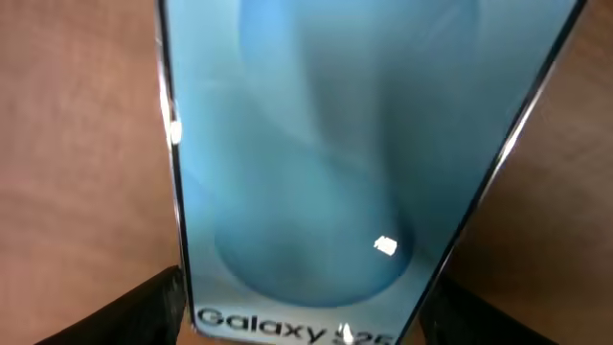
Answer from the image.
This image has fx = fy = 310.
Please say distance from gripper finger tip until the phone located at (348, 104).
I estimate 6.0 cm.
